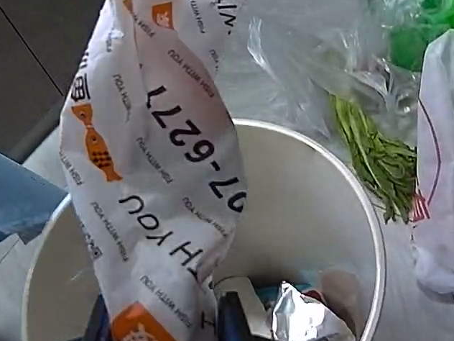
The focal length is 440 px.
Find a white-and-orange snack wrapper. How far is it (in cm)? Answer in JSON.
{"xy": [154, 149], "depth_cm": 11.5}
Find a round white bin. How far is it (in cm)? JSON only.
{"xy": [373, 235], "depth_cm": 18.0}
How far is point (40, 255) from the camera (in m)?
0.255
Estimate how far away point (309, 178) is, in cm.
24.4
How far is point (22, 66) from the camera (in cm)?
101.9
